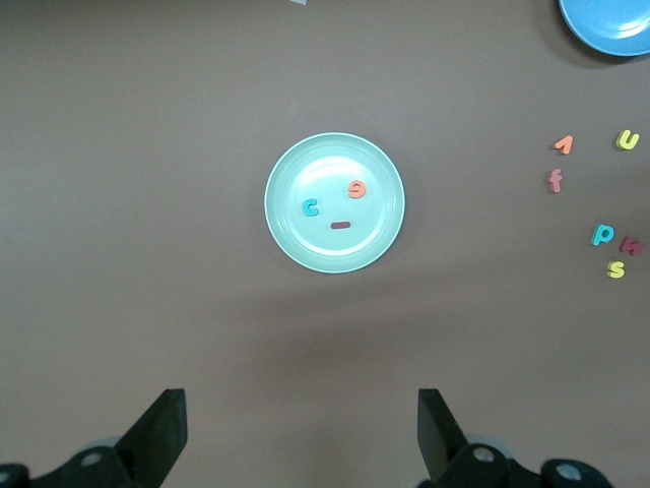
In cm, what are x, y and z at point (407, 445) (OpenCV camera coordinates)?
(12.7, 31.5, 62.6)

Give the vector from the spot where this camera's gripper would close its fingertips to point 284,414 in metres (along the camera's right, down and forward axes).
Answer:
(-0.059, 0.201, 0.459)

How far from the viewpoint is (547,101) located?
1.816ft

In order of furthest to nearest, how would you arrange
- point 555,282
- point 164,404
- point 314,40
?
point 555,282 > point 314,40 > point 164,404

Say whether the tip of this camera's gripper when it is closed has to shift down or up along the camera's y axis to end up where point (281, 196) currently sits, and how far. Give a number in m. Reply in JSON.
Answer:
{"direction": "up", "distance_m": 0.137}

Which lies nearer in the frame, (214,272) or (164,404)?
(164,404)

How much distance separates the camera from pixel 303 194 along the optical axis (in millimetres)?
574

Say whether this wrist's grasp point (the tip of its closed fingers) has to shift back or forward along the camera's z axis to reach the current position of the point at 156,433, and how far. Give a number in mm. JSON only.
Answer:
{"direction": "back", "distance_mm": 40}

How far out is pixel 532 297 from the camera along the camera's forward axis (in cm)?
59.0

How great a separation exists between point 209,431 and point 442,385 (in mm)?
378

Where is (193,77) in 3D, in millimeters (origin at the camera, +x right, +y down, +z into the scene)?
(-193, -244, 560)

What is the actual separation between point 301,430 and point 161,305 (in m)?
0.295

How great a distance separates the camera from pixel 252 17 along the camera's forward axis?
1.798 ft

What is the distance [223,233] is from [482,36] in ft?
1.521

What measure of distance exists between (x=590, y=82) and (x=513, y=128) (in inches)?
4.79

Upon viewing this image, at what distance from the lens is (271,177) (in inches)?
21.77

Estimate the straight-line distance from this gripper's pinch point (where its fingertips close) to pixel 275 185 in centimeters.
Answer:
43.2

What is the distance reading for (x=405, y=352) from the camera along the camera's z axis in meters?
0.606

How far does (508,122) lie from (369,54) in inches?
8.68

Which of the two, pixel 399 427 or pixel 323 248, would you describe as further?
pixel 399 427

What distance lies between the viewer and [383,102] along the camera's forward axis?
1.834ft

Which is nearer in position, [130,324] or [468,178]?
[468,178]

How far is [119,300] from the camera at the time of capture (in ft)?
1.988

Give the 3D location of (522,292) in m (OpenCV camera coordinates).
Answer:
(0.293, 0.066, 0.590)

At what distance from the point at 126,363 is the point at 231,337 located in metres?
0.175

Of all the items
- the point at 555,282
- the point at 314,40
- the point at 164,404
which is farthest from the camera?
the point at 555,282

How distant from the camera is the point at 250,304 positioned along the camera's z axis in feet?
1.975
